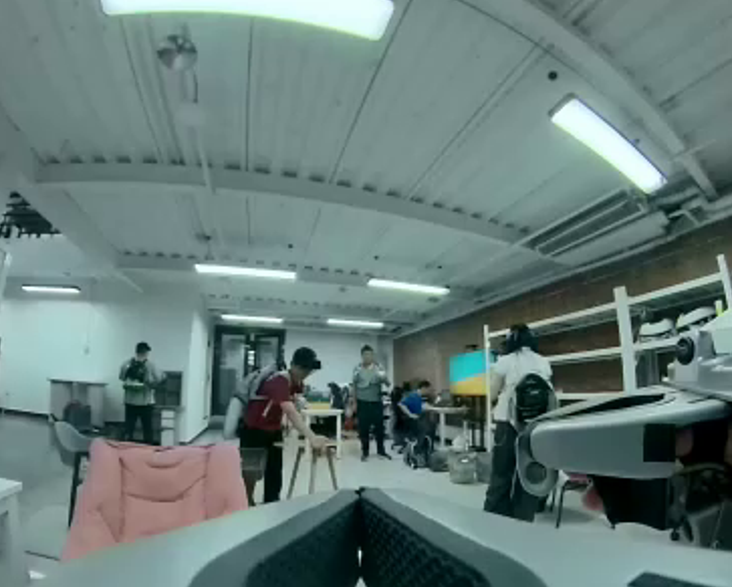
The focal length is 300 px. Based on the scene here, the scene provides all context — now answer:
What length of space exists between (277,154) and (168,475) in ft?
8.093

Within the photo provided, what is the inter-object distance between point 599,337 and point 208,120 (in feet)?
15.440

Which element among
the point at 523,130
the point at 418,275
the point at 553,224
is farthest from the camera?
the point at 418,275

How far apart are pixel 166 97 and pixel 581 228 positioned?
13.333 ft

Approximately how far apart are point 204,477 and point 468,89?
2725 millimetres

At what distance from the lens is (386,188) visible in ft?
9.909

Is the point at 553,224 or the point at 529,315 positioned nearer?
the point at 553,224

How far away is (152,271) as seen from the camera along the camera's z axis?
4.061 meters

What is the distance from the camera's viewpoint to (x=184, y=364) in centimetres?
475.3

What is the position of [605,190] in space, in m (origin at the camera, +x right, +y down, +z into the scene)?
(2.489, -1.144, 2.740)

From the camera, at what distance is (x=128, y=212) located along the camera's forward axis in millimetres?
3015

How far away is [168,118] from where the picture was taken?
196.9cm

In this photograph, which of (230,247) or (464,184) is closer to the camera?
(464,184)

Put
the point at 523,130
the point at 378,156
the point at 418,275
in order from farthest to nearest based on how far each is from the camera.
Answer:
the point at 418,275 > the point at 378,156 > the point at 523,130

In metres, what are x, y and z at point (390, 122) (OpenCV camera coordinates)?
(0.185, -1.314, 2.239)

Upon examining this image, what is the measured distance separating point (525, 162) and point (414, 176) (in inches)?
39.96

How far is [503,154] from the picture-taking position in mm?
2478

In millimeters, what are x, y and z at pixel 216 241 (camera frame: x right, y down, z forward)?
(-1955, -728, 3836)

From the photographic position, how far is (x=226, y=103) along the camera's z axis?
6.438 feet

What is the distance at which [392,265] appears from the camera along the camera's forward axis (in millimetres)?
4784

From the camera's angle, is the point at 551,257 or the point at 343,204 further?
the point at 551,257

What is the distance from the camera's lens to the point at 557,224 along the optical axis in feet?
10.738

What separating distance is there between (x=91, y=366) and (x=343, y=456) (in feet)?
14.893
